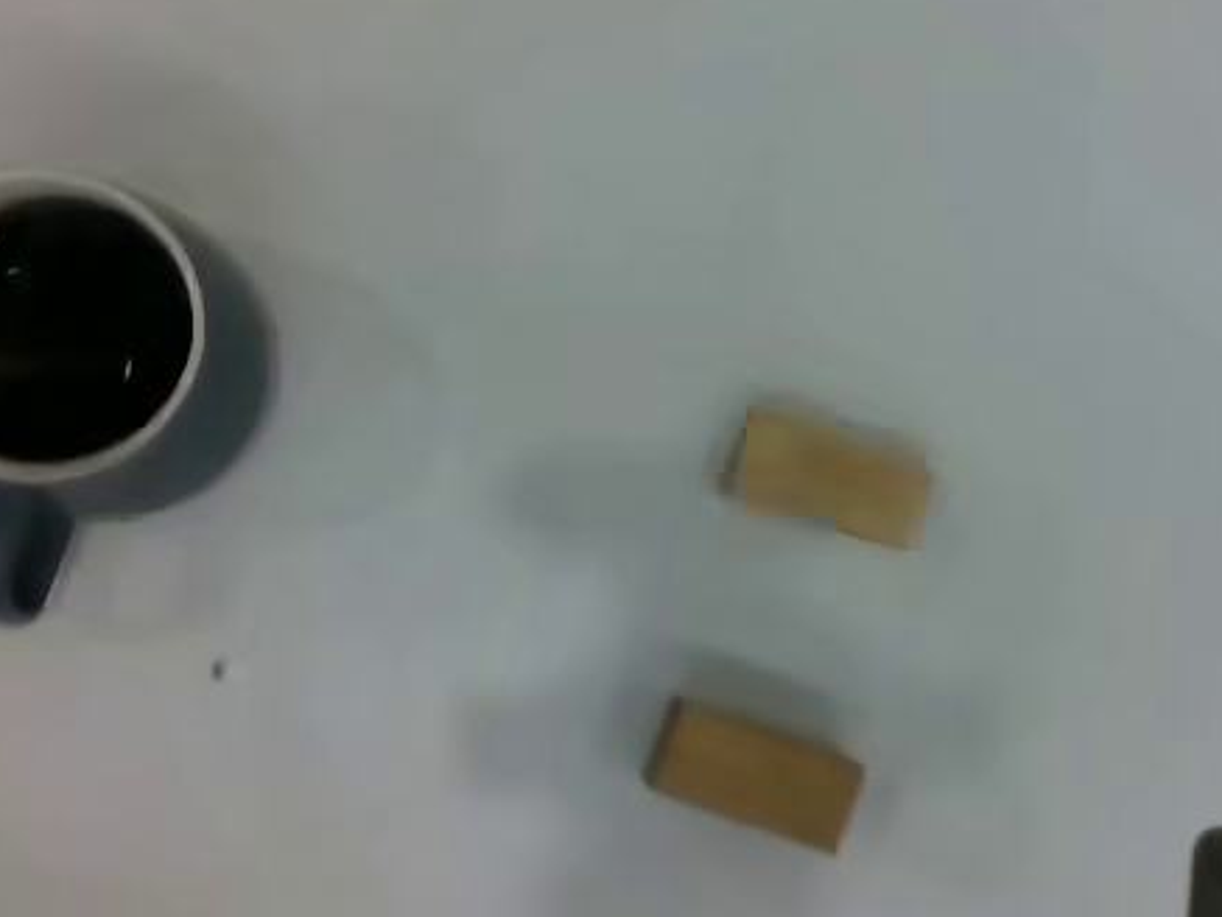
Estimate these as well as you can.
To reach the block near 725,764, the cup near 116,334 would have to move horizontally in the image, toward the right.
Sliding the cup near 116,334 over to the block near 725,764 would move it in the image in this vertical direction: down.
